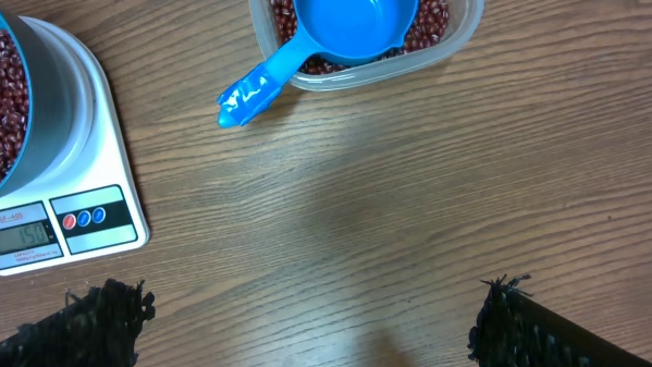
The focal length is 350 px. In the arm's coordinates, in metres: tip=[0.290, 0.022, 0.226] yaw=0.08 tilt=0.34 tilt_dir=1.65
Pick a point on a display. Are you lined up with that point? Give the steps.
Display: at (25, 236)
Where the gripper would land: (314, 190)
Offset right in the image ≈ -0.265 m
Offset up in the image ≈ -0.043 m
Image right, in the arm's axes = (cos(yaw), sin(yaw)) = (cos(0.08), sin(0.08)) = (0.997, 0.080)
Image up, in the arm's axes = (-sin(yaw), cos(yaw)) = (-0.080, 0.997)
Move = offset right × image right + offset up × image up = -0.265 × (0.997, 0.080) + (-0.043) × (-0.080, 0.997) = (-0.261, -0.064) m
Goal = tip + move = (0.290, 0.022) + (-0.261, -0.064) = (0.029, -0.042) m
Length of the move = √((-0.261)² + (-0.064)²) = 0.269 m
Lined up (within 0.02 m)? 0.269 ≥ 0.02, so no
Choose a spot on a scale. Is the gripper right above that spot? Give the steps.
Scale: at (69, 219)
Where the gripper would land: (314, 190)
Offset right in the image ≈ -0.223 m
Offset up in the image ≈ -0.026 m
Image right, in the arm's axes = (cos(yaw), sin(yaw)) = (cos(0.08), sin(0.08)) = (0.997, 0.080)
Image up, in the arm's axes = (-sin(yaw), cos(yaw)) = (-0.080, 0.997)
Move = offset right × image right + offset up × image up = -0.223 × (0.997, 0.080) + (-0.026) × (-0.080, 0.997) = (-0.220, -0.044) m
Goal = tip + move = (0.290, 0.022) + (-0.220, -0.044) = (0.070, -0.022) m
Length of the move = √((-0.220)² + (-0.044)²) = 0.224 m
Lined up (within 0.02 m)? 0.224 ≥ 0.02, so no
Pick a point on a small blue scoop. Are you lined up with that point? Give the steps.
Small blue scoop: at (356, 13)
Where the gripper would land: (314, 190)
Offset right in the image ≈ 0.031 m
Offset up in the image ≈ 0.143 m
Image right, in the arm's axes = (cos(yaw), sin(yaw)) = (cos(0.08), sin(0.08)) = (0.997, 0.080)
Image up, in the arm's axes = (-sin(yaw), cos(yaw)) = (-0.080, 0.997)
Move = offset right × image right + offset up × image up = 0.031 × (0.997, 0.080) + 0.143 × (-0.080, 0.997) = (0.019, 0.145) m
Goal = tip + move = (0.290, 0.022) + (0.019, 0.145) = (0.309, 0.167) m
Length of the move = √(0.019² + 0.145²) = 0.146 m
Lined up (within 0.02 m)? 0.146 ≥ 0.02, so no
